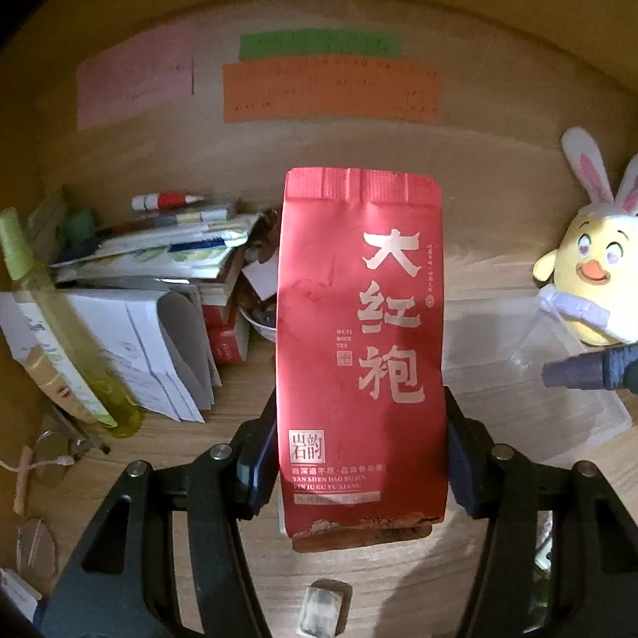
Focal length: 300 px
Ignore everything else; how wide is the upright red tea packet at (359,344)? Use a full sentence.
The real width of the upright red tea packet at (359,344) is roughly 5.3 centimetres.
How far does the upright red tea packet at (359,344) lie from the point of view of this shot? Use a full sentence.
Measured from the camera, the upright red tea packet at (359,344) is 9.2 centimetres away.
